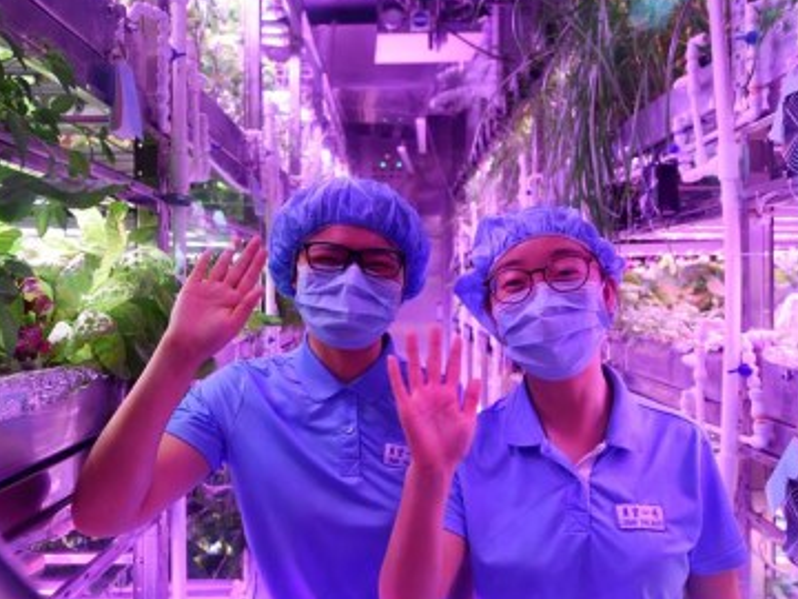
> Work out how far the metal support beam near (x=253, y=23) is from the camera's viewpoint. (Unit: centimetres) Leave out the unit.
261.7
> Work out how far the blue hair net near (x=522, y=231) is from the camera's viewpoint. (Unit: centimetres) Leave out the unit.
132.4
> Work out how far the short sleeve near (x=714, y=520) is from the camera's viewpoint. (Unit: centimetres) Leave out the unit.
119.4
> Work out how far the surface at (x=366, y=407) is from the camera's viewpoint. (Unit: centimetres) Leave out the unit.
127.5
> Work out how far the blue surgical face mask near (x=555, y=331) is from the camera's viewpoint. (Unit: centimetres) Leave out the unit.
125.1
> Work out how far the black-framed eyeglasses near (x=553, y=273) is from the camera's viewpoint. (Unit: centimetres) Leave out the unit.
130.5
